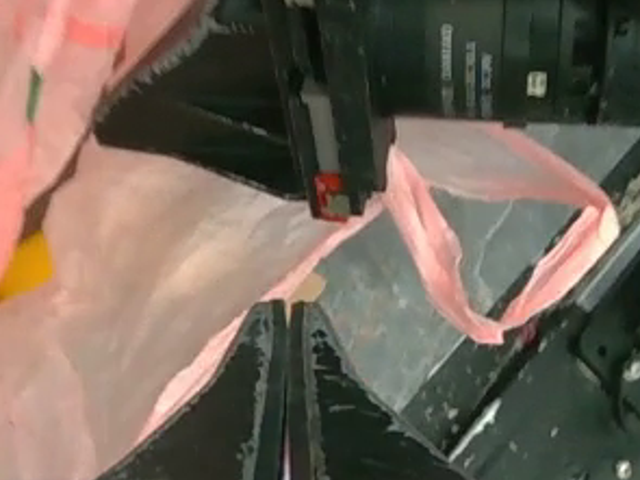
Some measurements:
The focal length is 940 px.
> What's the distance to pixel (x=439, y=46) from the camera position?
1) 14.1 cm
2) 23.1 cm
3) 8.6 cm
2
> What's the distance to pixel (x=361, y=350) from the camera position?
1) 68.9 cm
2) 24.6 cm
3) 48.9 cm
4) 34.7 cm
3
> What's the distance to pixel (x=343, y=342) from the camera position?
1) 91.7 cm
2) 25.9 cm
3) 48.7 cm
3
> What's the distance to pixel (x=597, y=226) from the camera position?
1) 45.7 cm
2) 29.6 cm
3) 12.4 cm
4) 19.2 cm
2
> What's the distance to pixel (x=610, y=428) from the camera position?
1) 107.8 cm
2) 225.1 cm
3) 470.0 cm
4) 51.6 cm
4
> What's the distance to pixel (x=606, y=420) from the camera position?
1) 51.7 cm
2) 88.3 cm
1
